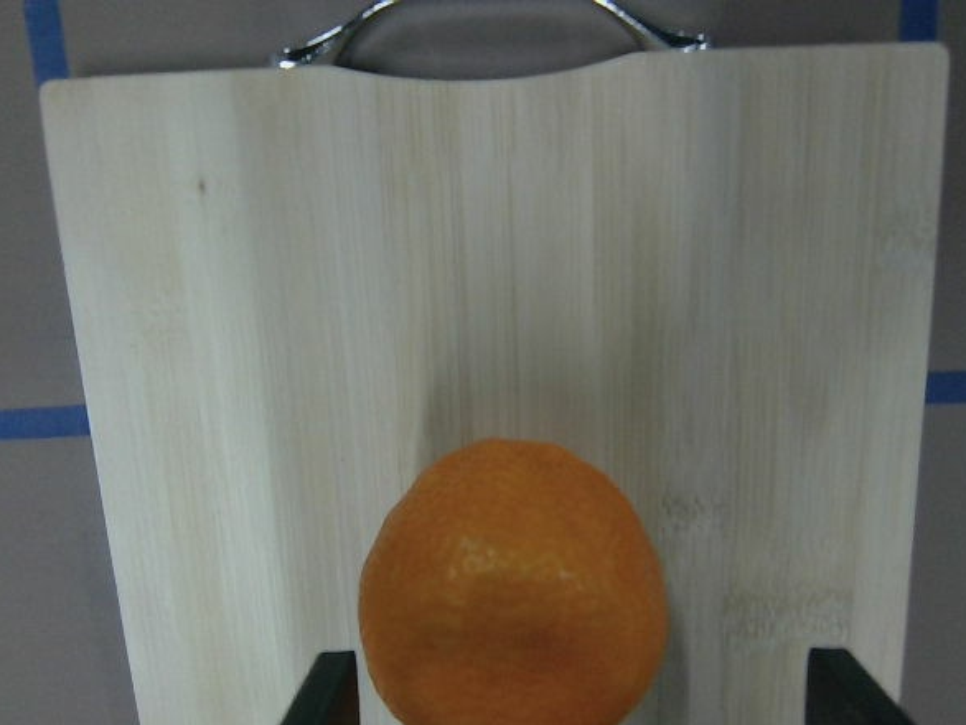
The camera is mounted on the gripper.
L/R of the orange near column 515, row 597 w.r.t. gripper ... left
